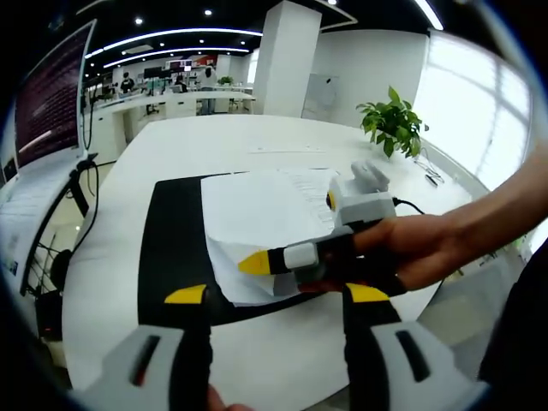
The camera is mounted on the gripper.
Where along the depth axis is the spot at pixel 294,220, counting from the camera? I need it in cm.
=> 31.4
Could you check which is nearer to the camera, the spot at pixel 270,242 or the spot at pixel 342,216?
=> spot at pixel 342,216
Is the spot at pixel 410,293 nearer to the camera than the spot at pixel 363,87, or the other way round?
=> spot at pixel 410,293
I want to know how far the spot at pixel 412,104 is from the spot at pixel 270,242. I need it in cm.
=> 270.3
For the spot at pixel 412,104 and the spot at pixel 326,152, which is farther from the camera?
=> spot at pixel 412,104
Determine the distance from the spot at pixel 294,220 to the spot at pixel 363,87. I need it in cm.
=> 299.3
